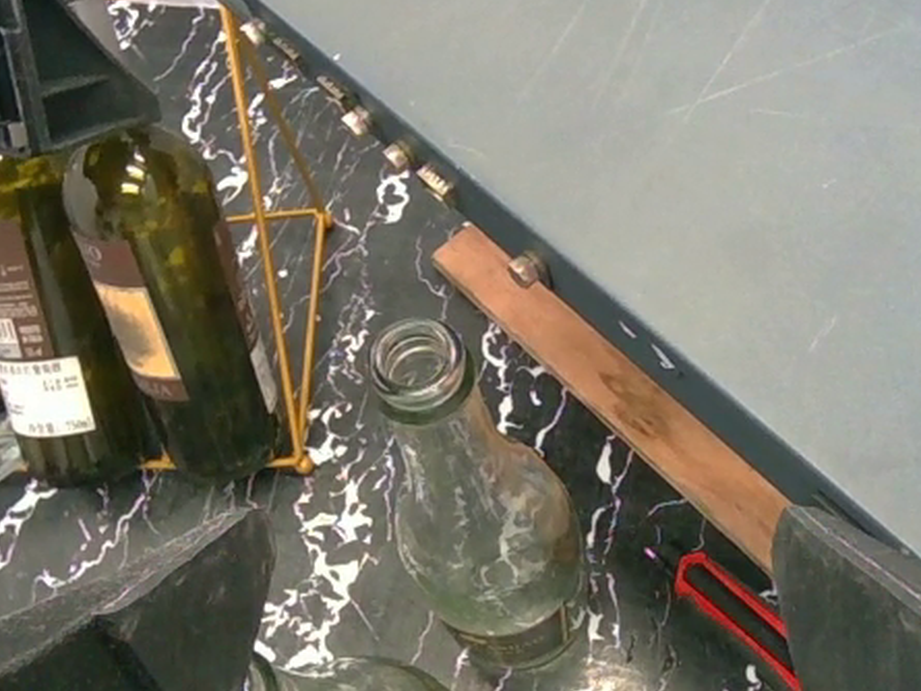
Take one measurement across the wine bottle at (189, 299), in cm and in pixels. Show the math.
Physical size ≈ 7.2 cm
Edges: (111, 324), (241, 283)
Apparent size = √((241 − 111)² + (324 − 283)²) = 136 px
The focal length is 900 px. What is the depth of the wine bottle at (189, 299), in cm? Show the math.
Depth = focal length × physical size / apparent size = 900 × 7.2 / 136 = 47.6 cm
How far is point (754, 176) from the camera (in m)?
0.264
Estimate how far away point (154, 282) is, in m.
0.465
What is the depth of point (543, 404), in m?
0.580
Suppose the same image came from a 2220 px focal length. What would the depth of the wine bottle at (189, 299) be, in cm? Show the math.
Depth = focal length × physical size / apparent size = 2220 × 7.2 / 136 = 117.5 cm
